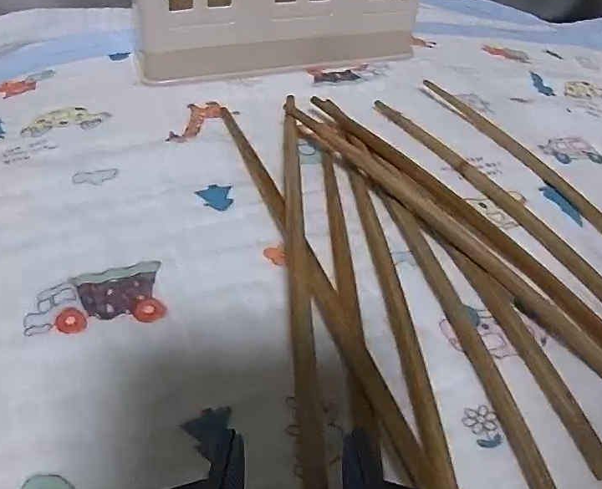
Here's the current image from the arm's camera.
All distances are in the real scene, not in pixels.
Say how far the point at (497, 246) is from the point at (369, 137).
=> 86 mm
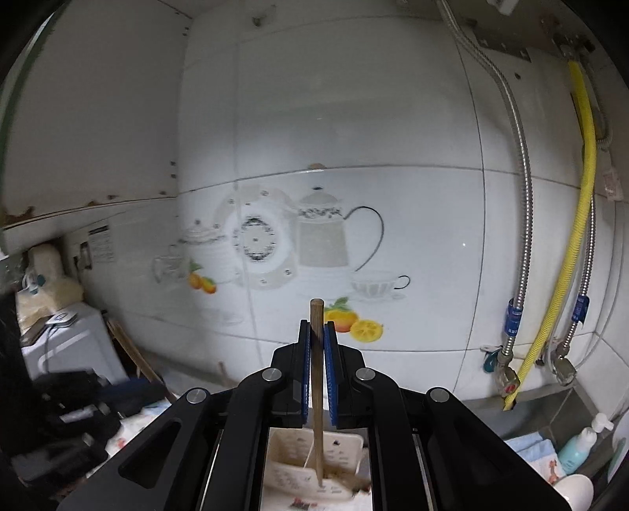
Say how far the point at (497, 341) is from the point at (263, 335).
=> 369 mm
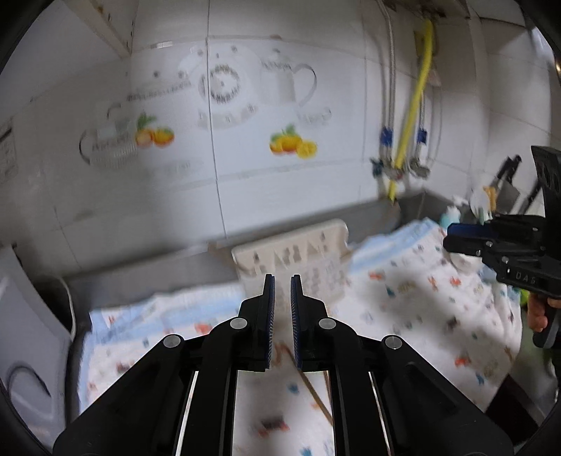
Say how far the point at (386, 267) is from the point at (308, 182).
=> 274 mm
